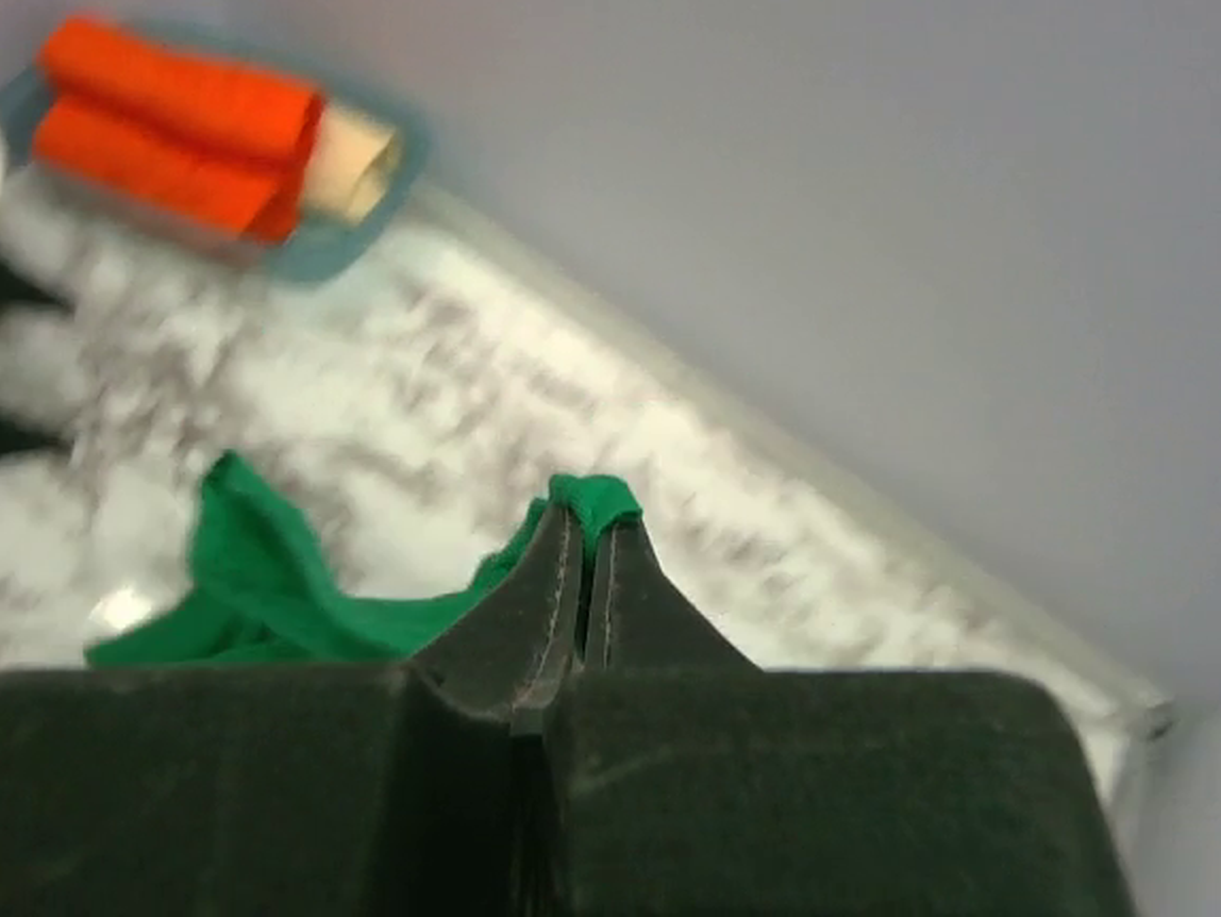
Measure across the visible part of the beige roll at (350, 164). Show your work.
Physical span ≈ 7.5 cm
Edges: (314, 152), (391, 178)
Span in the image = √((391 − 314)² + (178 − 152)²) = 81 px
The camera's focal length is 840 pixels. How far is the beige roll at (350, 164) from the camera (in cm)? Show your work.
Depth = focal length × physical span / span in the image = 840 × 7.5 / 81 = 77.8 cm
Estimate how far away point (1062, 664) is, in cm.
71.8
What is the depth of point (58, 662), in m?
0.556
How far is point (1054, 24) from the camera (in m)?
0.476
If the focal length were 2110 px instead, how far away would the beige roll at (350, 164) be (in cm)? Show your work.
Depth = focal length × physical span / span in the image = 2110 × 7.5 / 81 = 195.4 cm
